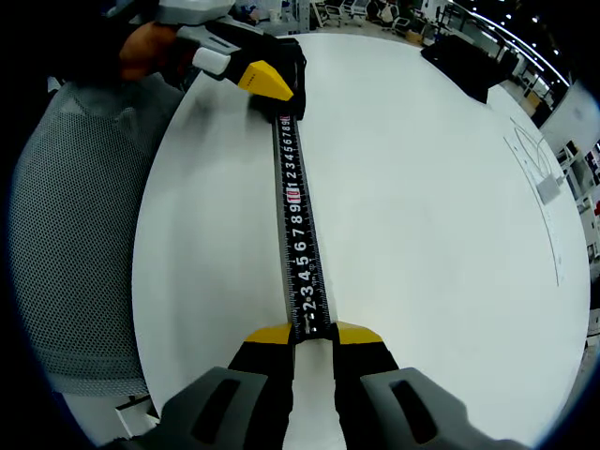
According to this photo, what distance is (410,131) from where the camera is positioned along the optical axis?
0.622 feet

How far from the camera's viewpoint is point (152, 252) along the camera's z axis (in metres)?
0.144

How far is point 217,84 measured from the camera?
23.9 centimetres

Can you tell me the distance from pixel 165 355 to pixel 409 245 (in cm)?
22.8

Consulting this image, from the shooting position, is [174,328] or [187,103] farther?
[187,103]

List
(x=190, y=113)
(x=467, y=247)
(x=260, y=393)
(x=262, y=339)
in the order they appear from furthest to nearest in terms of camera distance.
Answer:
(x=190, y=113) → (x=467, y=247) → (x=262, y=339) → (x=260, y=393)

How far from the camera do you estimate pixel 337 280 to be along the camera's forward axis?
13.7 centimetres

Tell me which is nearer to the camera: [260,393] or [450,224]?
[260,393]

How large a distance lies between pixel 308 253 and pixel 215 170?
123 mm

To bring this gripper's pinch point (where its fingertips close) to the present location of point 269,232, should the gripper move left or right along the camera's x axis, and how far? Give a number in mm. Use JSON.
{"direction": "left", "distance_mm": 33}

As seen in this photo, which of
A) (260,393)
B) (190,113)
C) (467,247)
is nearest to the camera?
(260,393)

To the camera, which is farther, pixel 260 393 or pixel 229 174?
pixel 229 174

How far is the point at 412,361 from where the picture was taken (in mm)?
113

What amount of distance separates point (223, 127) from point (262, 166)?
86 millimetres

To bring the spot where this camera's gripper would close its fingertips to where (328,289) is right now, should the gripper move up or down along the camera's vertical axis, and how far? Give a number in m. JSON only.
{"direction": "up", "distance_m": 0.020}

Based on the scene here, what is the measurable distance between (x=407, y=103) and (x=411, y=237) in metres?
0.202

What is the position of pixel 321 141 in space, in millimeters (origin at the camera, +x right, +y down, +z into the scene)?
(13, -87, 181)

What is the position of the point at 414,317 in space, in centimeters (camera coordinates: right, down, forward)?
(8.1, 6.6, 12.5)

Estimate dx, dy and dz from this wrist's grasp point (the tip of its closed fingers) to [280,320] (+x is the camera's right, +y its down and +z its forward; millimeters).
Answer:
(-23, 1, 2)

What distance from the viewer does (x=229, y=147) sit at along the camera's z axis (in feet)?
0.596

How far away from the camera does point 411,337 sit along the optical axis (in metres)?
0.120

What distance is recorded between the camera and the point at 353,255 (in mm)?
143

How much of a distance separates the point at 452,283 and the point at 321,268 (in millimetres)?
116

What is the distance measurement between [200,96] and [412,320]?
39.2 centimetres

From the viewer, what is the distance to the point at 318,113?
7.74 inches

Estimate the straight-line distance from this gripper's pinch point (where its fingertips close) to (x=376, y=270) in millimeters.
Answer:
58

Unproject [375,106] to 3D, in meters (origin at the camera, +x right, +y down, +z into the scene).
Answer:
(0.085, -0.155, 0.205)
